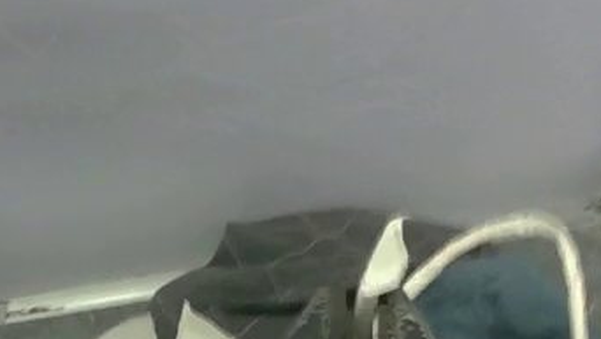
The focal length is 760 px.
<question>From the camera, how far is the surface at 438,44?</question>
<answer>I'd say 67.8 cm.</answer>
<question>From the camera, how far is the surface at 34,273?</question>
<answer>I'd say 73.7 cm.</answer>
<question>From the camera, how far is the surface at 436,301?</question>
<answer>I'd say 55.6 cm.</answer>
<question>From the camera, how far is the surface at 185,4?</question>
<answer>I'd say 61.5 cm.</answer>
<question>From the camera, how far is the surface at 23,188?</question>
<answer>I'd say 68.4 cm.</answer>
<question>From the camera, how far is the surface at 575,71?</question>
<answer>I'd say 72.3 cm.</answer>
